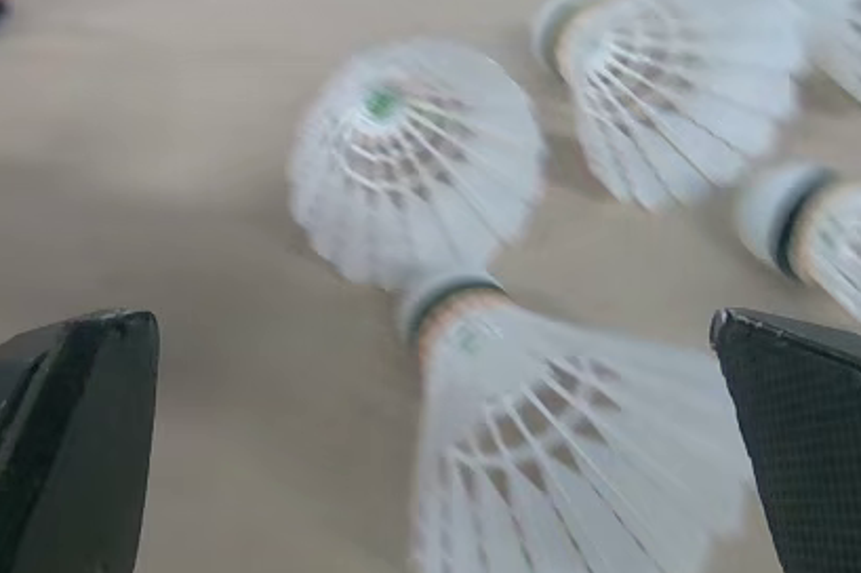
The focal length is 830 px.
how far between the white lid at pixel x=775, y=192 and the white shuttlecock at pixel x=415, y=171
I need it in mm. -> 92mm
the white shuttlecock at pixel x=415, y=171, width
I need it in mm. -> 73mm
